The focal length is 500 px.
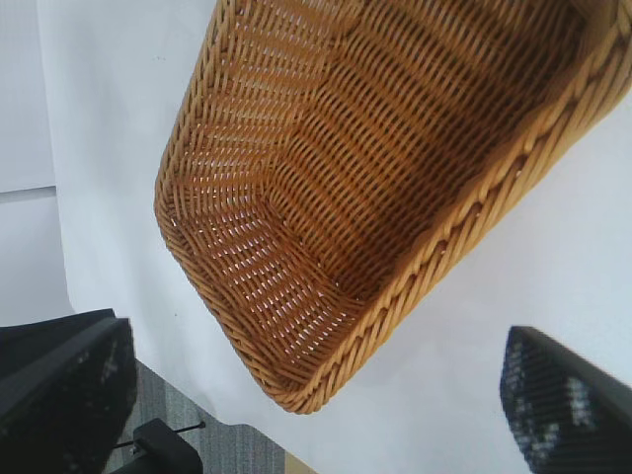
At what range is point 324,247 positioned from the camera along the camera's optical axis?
1.159ft

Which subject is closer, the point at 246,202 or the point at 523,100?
the point at 523,100

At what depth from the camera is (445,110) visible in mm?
277

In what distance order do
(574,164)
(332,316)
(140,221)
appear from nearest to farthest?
(574,164), (332,316), (140,221)

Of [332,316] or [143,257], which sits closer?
[332,316]

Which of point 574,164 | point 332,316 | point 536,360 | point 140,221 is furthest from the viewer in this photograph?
point 140,221

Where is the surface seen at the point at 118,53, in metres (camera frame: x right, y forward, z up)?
(-0.201, 0.490, 0.175)

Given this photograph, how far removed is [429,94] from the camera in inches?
11.06

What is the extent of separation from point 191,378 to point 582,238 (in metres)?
0.42

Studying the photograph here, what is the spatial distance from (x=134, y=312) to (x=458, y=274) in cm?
42.0

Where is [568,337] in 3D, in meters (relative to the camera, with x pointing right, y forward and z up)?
(0.126, 0.262, -0.055)

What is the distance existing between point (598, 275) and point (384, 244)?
122 millimetres

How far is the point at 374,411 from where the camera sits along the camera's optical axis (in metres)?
0.36

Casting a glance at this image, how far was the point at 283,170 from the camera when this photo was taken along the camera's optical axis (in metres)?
0.36

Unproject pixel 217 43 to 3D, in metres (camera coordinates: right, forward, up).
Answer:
(-0.057, 0.266, 0.100)

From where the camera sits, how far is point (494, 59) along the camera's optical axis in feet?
0.84

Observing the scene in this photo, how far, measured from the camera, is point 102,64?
1.690ft

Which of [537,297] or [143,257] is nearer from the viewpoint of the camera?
[537,297]

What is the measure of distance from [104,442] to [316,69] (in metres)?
0.26

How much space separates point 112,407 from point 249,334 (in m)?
0.20

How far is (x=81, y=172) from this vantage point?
0.60 meters

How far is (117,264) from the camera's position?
58.9 centimetres

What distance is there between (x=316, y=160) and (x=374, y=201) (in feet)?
0.17
